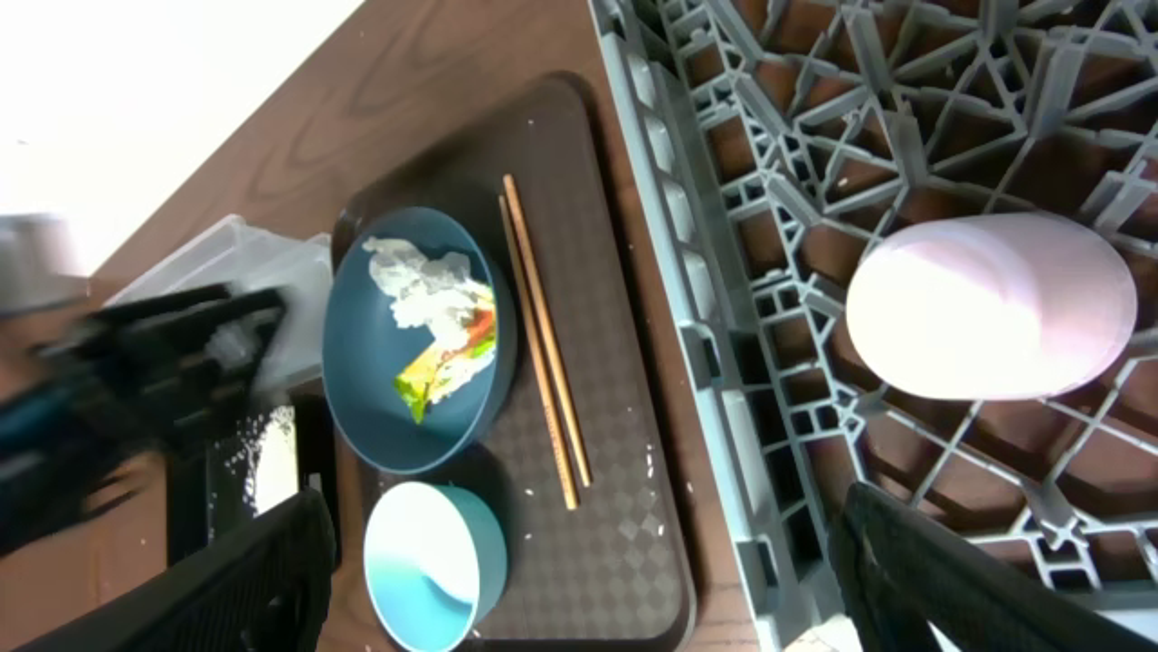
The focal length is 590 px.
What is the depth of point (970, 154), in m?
0.28
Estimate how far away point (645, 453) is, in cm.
37.6
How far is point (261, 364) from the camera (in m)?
0.31
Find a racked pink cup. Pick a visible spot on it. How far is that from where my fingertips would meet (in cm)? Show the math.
Where the fingertips would meet: pixel (572, 539), depth ≈ 9.5 cm
Racked pink cup: pixel (996, 297), depth ≈ 17.0 cm
Ahead = object depth - fingertip depth = 17.0 - 9.5 = 7.5 cm
Right of the fingertips ≈ 12.4 cm
Down from the fingertips ≈ -4.2 cm
Total distance = sqrt(ahead^2 + right^2 + down^2) = sqrt(7.5^2 + 12.4^2 + (-4.2)^2) = 15.1 cm
